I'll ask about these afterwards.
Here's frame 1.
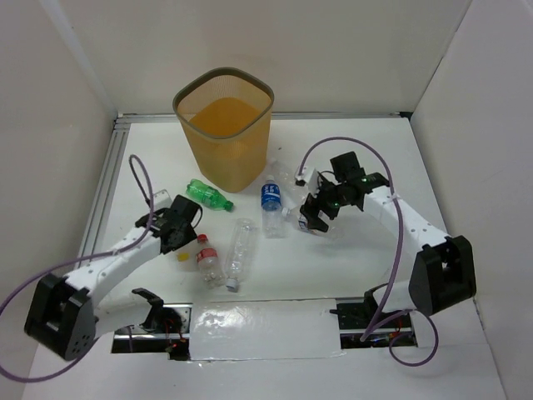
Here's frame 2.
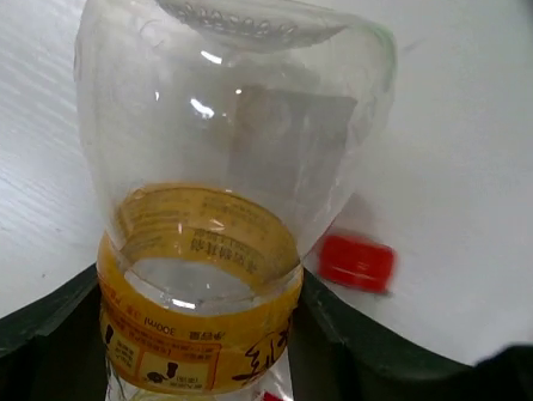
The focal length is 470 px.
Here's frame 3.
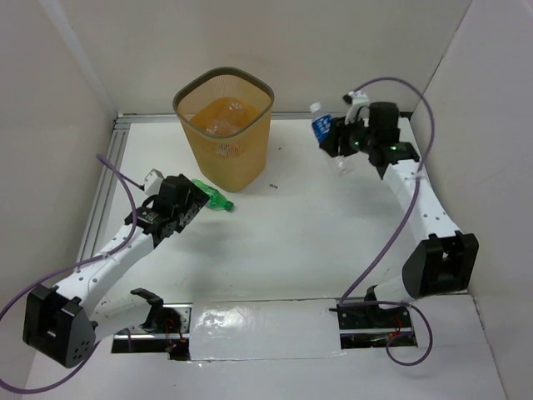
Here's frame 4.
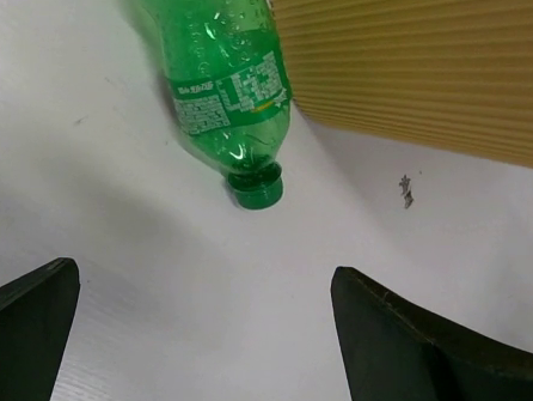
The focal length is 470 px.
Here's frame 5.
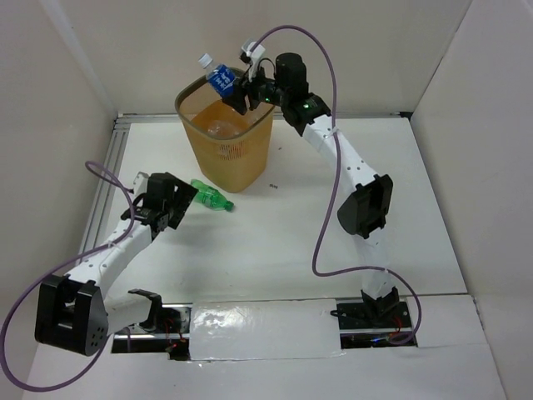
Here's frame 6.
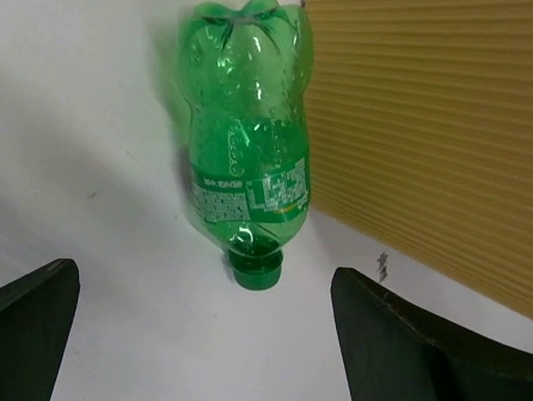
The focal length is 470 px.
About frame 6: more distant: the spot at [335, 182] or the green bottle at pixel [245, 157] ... the spot at [335, 182]
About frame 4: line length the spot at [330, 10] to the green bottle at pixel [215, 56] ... 0.070 metres
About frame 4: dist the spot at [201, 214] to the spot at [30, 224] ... 0.099 metres
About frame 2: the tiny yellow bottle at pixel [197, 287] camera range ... 0.108 metres
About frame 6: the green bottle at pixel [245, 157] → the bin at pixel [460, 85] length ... 0.094 metres
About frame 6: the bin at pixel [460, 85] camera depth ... 0.203 metres
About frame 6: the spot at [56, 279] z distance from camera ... 0.126 metres
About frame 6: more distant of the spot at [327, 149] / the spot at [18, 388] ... the spot at [327, 149]
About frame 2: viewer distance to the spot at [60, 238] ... 0.192 metres
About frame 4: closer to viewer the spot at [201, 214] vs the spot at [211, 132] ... the spot at [211, 132]
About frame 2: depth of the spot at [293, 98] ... 0.190 metres
